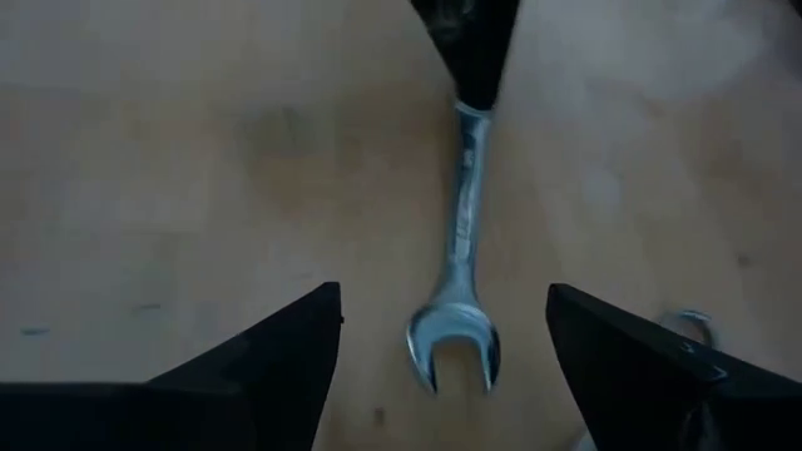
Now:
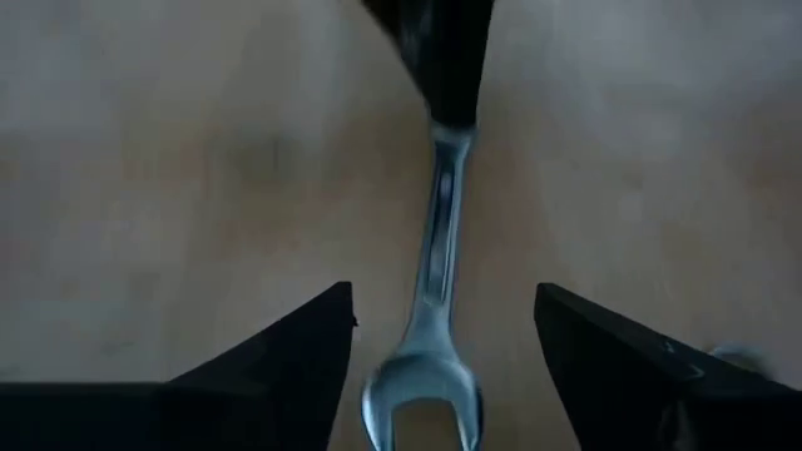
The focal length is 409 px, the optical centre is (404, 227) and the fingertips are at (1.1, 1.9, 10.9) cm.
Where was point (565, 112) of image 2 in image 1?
[554, 99]
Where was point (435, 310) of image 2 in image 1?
[460, 268]
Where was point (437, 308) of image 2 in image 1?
[463, 267]
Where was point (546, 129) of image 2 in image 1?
[538, 114]
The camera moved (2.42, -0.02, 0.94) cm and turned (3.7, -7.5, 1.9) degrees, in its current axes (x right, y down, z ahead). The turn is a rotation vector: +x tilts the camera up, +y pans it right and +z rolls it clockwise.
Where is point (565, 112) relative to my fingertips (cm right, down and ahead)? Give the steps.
Match in image 1: (554, 99)
Lens distortion: small
Without the rotation = (554, 99) rotated by (-3.7, 7.5, -1.9) degrees = (610, 115)
Shift in x = 610 - 565 = 45 px
Pixels from centre = 610 - 404 = 206 px
Depth = (focal length * move right - pixels from centre * move ahead) / shift = (409 * 2.42 - 206 * 0.94) / 45 = (989.78 - 193.64) / 45 = 796.14 / 45 = 17.7 cm
Right of the camera = (x - centre x) * depth / focal length = (565 - 404) * 17.7 / 409 = 7.0 cm
Down from the camera = (y - centre y) * depth / focal length = (112 - 227) * 17.7 / 409 = -5.0 cm
From the fingertips = (right, down, depth) - fingertips = (7.0, -5.0, 17.7) - (1.1, 1.9, 10.9) = (5.9, -6.9, 6.8) cm
Between the fingers? no
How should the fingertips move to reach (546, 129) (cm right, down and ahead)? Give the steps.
Match in image 1: (538, 114)
Lens distortion: small
Without the rotation = (538, 114) rotated by (-3.7, 7.5, -1.9) degrees = (594, 131)
Shift in x = 594 - 546 = 48 px
Pixels from centre = 594 - 404 = 190 px
Depth = (focal length * move right - pixels from centre * move ahead) / shift = (409 * 2.42 - 190 * 0.94) / 48 = (989.78 - 178.6) / 48 = 811.18 / 48 = 16.9 cm
Right of the camera = (x - centre x) * depth / focal length = (546 - 404) * 16.9 / 409 = 5.9 cm
Down from the camera = (y - centre y) * depth / focal length = (129 - 227) * 16.9 / 409 = -4.0 cm
From the fingertips = (right, down, depth) - fingertips = (5.9, -4.0, 16.9) - (1.1, 1.9, 10.9) = (4.8, -5.9, 6.0) cm
Between the fingers? no
